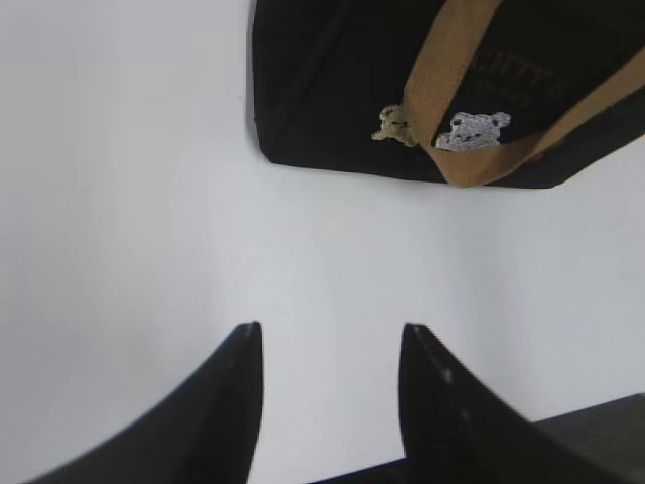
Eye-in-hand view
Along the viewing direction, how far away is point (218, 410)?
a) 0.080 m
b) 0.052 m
a
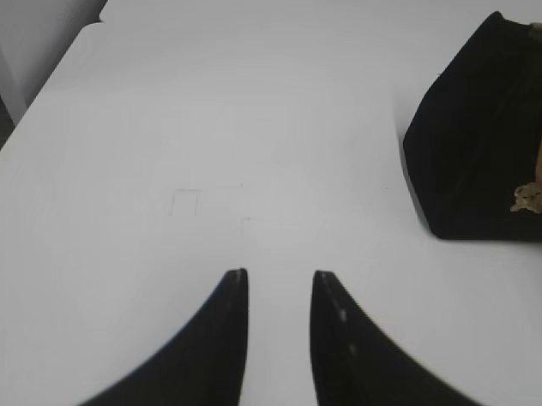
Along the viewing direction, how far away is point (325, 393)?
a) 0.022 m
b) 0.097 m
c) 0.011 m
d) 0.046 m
b
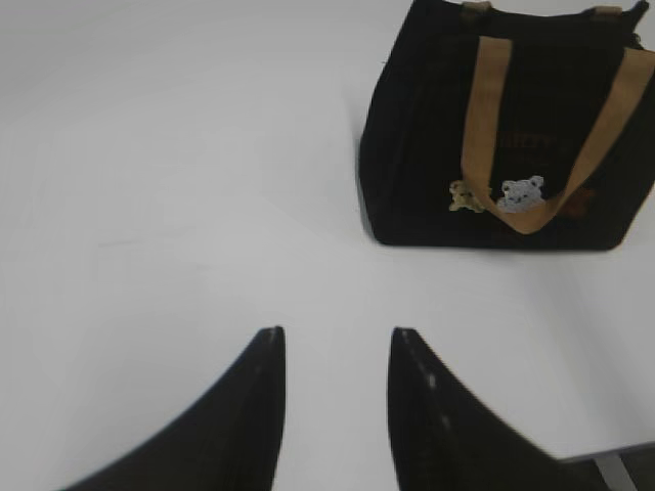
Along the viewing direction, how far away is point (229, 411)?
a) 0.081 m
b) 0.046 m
a
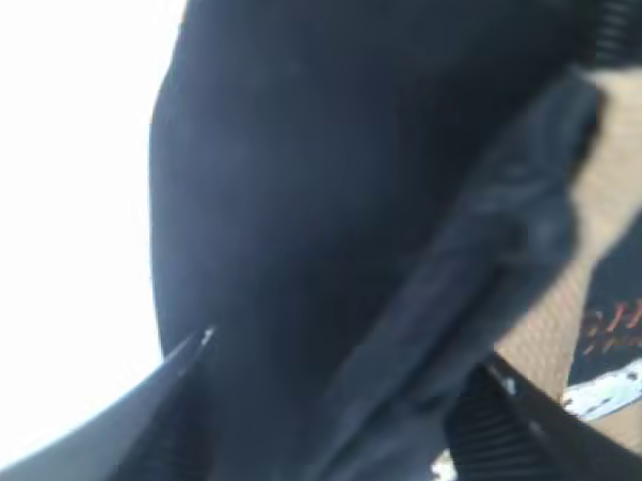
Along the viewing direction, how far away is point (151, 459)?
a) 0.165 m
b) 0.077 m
b
